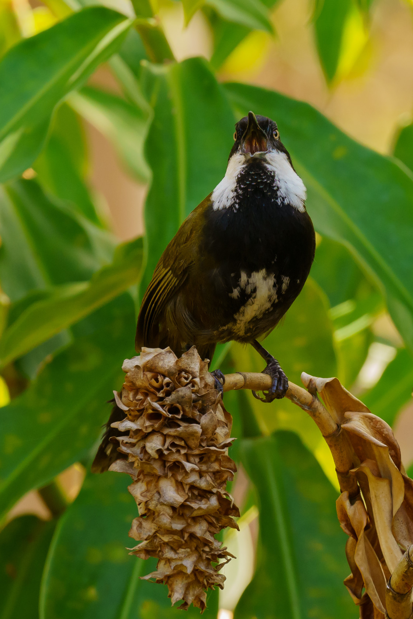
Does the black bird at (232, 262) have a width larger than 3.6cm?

Yes.

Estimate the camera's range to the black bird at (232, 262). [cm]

52.3cm.

